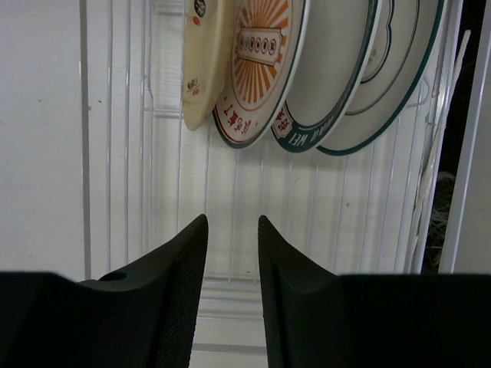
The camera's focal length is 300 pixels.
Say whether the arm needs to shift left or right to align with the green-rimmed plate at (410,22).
Right
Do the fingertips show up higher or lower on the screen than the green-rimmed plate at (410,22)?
Lower
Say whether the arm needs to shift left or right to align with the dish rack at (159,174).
Left
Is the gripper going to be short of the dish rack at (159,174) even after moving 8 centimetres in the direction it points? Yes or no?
Yes
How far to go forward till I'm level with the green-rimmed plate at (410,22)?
12.4 centimetres
